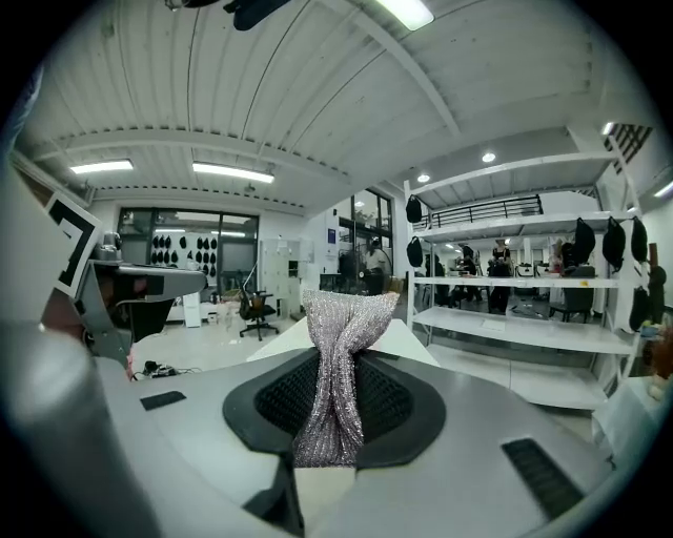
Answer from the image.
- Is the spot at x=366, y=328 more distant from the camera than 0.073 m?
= Yes.
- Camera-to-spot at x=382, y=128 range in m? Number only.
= 1.53
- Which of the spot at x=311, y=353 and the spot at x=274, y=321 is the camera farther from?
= spot at x=274, y=321
